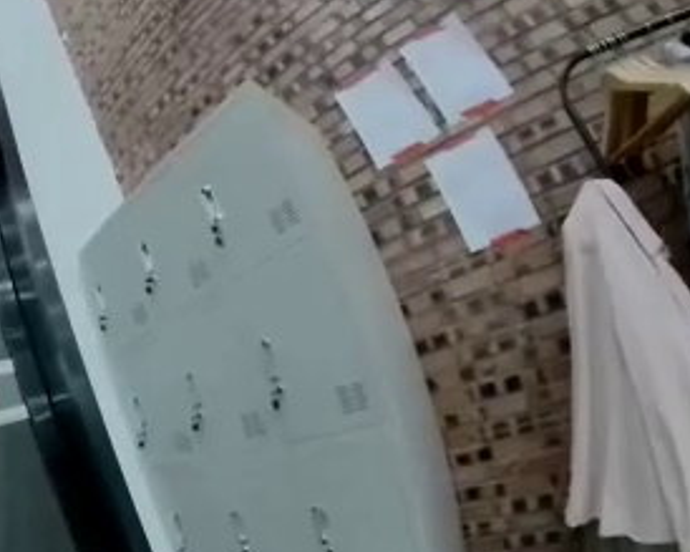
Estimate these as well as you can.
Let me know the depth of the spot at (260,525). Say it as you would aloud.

thirty-six inches

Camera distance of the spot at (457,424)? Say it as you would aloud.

forty-six inches

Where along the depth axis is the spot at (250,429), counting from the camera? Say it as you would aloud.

thirty-seven inches

